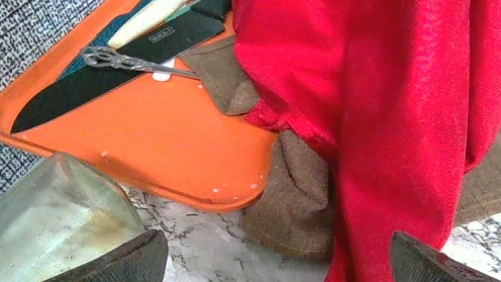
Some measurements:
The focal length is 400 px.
> Which side of the frame should the arm head for if it wants to touch the red cloth at (380, 53): right or left?
A) right B) left
A
> If the goal is to get the red cloth at (380, 53) farther from the photo's vertical midline, should I tap its right or left side?
A) right B) left
B
